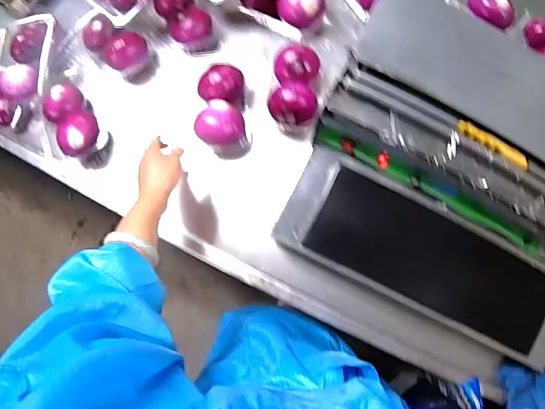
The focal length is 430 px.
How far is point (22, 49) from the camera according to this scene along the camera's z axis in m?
0.65

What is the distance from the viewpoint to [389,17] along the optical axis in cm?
60.6

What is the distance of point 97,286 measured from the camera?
1.369 ft

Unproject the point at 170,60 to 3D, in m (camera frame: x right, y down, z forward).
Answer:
(-0.192, -0.277, 0.769)

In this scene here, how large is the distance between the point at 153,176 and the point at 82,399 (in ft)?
1.21

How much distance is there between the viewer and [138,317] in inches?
16.51

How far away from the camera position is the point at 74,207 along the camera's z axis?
1.50 meters

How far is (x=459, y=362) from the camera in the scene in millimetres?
603

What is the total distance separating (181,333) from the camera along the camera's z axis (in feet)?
4.80

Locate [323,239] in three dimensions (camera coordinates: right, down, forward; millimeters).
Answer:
(80, 53, 659)

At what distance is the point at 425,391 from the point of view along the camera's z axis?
110.3 cm

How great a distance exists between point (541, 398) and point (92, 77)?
100.3 centimetres

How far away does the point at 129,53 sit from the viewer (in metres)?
0.71

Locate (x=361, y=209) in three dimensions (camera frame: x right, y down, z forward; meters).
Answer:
(0.136, 0.006, 0.648)
